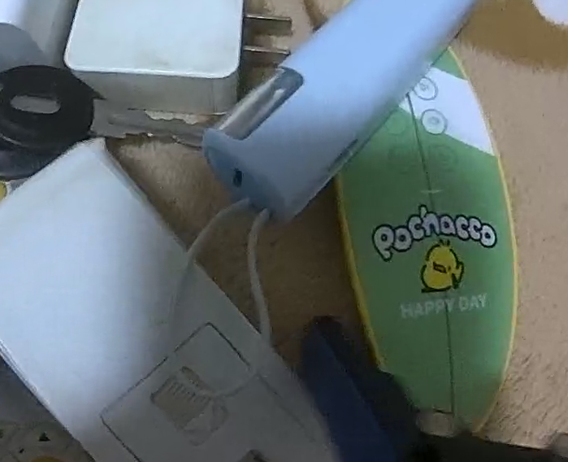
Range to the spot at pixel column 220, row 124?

Estimated at 11.0 cm.

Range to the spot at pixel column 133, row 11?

I'd estimate 13.2 cm.

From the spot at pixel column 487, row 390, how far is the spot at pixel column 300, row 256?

That's roughly 6.7 cm.

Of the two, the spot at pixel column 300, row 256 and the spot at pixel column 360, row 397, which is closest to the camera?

That's the spot at pixel column 360, row 397.

